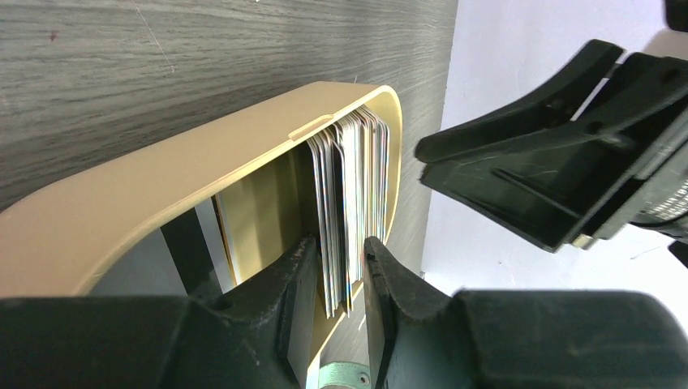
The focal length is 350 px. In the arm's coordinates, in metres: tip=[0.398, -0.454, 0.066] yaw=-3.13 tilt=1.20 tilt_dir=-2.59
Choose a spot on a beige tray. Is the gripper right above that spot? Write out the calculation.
Beige tray: pixel (70, 228)
Where the gripper would land: (338, 238)
Error right in the picture: about -0.088 m
Error up in the picture: about 0.041 m
Picture right, in the arm's axes = (cos(yaw), sin(yaw)) = (cos(-3.13), sin(-3.13)) = (-1.000, -0.012)
Picture up, in the arm's axes = (-sin(yaw), cos(yaw)) = (0.012, -1.000)
Move = error right * picture right + error up * picture up = -0.088 * (-1.000, -0.012) + 0.041 * (0.012, -1.000) = (0.088, -0.040) m
New position = tip + move = (0.398, -0.454) + (0.088, -0.040) = (0.486, -0.494) m
Length of the move = sqrt(0.088^2 + (-0.040)^2) = 0.097 m
Lined up (within 0.02 m)? 0.097 >= 0.02, so no
